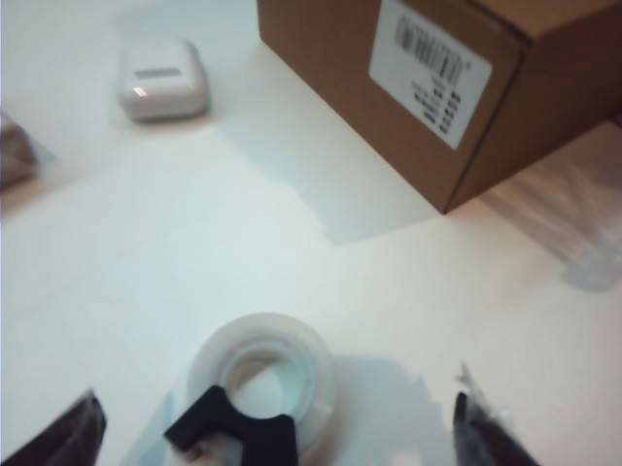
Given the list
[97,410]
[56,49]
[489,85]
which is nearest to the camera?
[97,410]

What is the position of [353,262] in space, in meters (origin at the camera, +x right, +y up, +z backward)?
(0.014, -0.012, -0.186)

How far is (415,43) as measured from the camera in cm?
16.9

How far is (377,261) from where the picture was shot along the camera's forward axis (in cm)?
18.8

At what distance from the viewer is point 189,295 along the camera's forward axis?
6.70 inches

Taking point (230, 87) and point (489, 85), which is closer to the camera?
point (489, 85)

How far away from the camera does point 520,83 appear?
0.489 feet

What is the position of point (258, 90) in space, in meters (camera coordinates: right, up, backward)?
(-0.035, 0.081, -0.250)

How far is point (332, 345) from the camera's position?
0.534ft

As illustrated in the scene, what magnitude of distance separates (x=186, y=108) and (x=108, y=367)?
129 millimetres

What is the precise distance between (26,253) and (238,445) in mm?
116

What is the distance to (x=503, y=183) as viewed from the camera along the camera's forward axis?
0.221 meters

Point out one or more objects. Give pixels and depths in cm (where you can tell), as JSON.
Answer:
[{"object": "dark cutter", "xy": [238, 432], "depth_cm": 12.8}, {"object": "transparent tape", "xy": [260, 374]}, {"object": "white table", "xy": [194, 252], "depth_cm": 18.3}]

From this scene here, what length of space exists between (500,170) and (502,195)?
1.7cm

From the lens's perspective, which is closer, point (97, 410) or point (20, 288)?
point (97, 410)

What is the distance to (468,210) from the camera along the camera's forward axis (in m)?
0.209

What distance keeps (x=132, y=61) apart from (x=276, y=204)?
0.344 ft

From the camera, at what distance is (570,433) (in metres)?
0.152
